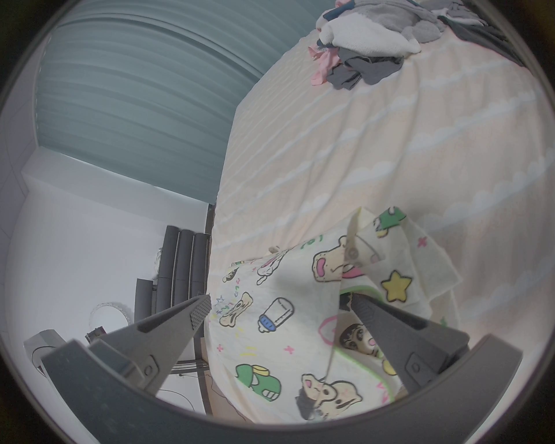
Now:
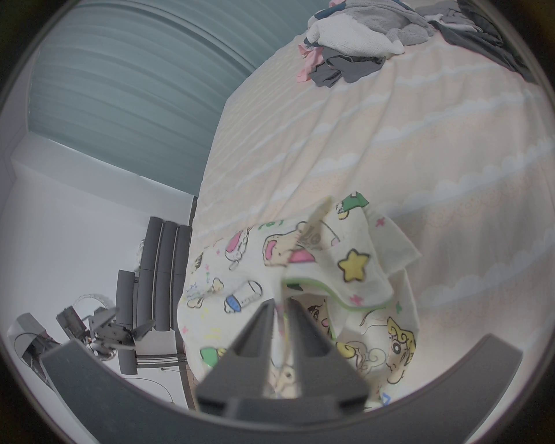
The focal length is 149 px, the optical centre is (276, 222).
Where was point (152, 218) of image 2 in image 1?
[168, 227]
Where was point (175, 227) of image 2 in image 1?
[191, 235]
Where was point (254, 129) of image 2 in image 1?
[271, 136]
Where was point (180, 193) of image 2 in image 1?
[195, 202]
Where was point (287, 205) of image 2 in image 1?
[320, 218]
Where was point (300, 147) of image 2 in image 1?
[327, 154]
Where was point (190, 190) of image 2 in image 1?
[205, 199]
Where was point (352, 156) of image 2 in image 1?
[387, 165]
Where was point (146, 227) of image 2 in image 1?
[163, 236]
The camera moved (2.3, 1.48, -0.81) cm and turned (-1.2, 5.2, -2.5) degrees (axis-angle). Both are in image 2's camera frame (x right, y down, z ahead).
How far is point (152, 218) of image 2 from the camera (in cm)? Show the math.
Same point in image 1: (168, 227)
Lens distortion: too large to triangulate
Estimated depth ≈ 141.0 cm
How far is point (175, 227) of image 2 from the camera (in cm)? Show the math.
Same point in image 1: (191, 235)
Lens distortion: too large to triangulate
Estimated depth ≈ 159.8 cm
